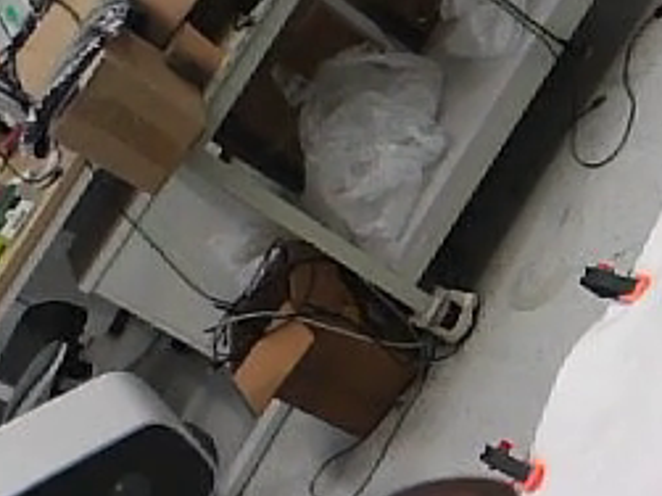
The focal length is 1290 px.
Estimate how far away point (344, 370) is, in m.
2.625
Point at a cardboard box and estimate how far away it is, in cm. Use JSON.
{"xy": [133, 120], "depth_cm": 227.6}
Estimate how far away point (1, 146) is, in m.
3.644
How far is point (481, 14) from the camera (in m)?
2.795
